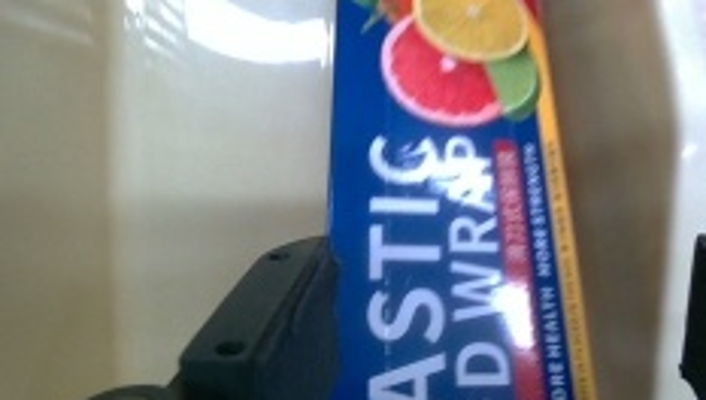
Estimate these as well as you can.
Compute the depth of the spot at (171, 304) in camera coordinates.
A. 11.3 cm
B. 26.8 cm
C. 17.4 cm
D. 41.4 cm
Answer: B
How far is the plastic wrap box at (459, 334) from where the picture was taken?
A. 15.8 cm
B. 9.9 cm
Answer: B
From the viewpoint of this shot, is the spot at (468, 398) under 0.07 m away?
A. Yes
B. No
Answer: B
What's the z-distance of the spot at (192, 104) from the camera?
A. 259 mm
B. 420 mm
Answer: A
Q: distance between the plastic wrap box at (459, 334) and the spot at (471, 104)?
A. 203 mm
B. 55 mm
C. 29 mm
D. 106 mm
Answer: B
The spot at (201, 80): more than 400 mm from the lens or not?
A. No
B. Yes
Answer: A
